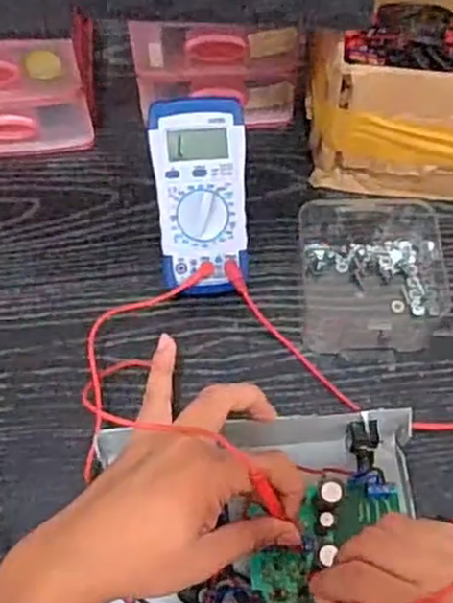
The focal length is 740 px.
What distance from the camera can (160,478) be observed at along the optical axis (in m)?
0.40

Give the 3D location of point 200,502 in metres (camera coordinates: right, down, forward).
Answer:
(-0.014, 0.109, 0.395)

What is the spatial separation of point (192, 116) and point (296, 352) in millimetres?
187

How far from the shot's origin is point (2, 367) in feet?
1.81

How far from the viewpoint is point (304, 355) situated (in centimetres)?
55.1

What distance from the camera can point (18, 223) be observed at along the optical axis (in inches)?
24.34

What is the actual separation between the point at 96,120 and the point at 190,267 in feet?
0.64

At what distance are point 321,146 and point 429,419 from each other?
0.746 ft

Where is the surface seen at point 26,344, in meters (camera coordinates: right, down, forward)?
(-0.151, 0.033, 0.563)

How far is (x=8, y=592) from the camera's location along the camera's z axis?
1.245 feet

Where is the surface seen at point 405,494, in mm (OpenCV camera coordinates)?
(121, 130, 490)

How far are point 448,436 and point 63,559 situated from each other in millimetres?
281

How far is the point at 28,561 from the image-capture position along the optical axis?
0.38 m

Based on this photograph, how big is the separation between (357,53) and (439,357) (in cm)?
30.2

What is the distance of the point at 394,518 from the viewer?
1.320ft

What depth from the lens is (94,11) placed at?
1.645ft

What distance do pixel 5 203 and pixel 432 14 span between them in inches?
15.75

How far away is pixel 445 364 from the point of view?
55.0 centimetres
